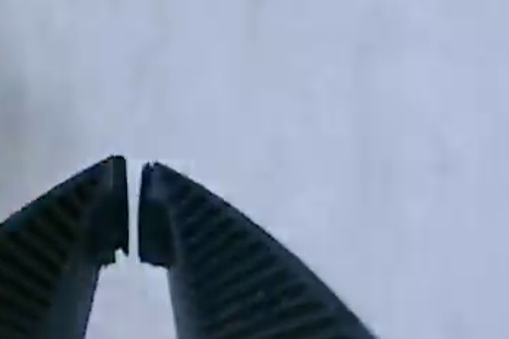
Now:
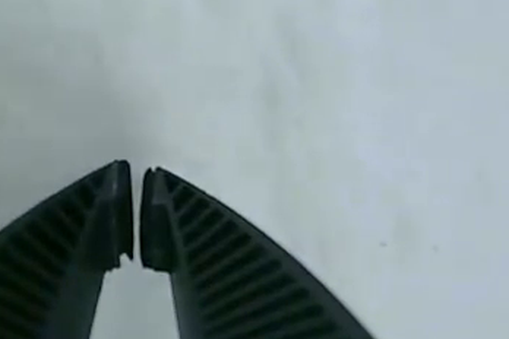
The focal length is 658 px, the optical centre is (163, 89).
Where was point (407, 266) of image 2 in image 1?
[442, 198]
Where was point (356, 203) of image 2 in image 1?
[409, 142]
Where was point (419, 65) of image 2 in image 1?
[457, 48]
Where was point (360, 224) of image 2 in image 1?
[411, 158]
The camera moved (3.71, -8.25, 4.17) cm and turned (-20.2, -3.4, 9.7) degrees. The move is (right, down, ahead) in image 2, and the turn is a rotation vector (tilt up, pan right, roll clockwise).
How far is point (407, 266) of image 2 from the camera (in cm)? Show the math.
Match in image 1: (442, 198)
Lens distortion: small
Corrected for the turn = (442, 198) rotated by (20.2, 3.4, -9.7) degrees = (490, -91)
Parallax in y = -91 − 266 = -357 px
Pixels from centre = -91 − 89 = -180 px
Depth = (focal length × move down − pixels from centre × move ahead) / parallax = (658 × (-8.25) − (-180) × 4.17) / (-357) = (-5428.5 − (-750.6)) / (-357) = -4677.9 / (-357) = 13.1 cm
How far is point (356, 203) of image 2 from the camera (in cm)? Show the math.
Match in image 1: (409, 142)
Lens distortion: small
Corrected for the turn = (409, 142) rotated by (20.2, 3.4, -9.7) degrees = (453, -145)
Parallax in y = -145 − 203 = -348 px
Pixels from centre = -145 − 89 = -234 px
Depth = (focal length × move down − pixels from centre × move ahead) / parallax = (658 × (-8.25) − (-234) × 4.17) / (-348) = (-5428.5 − (-975.78)) / (-348) = -4452.72 / (-348) = 12.8 cm
